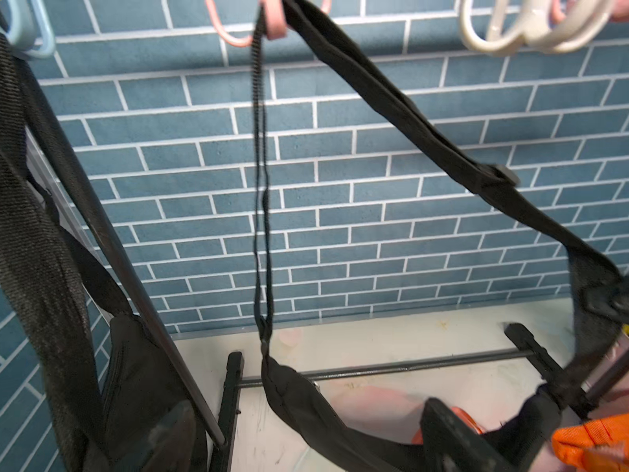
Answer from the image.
Relative to the gripper, the black bag located at (55, 266) is on the left.
Decreasing the gripper's distance from the light blue hook located at (21, 32) requires a lateral move to the left.
In image terms, the vertical direction the light blue hook located at (21, 32) must move to reach the black bag located at (55, 266) is down.
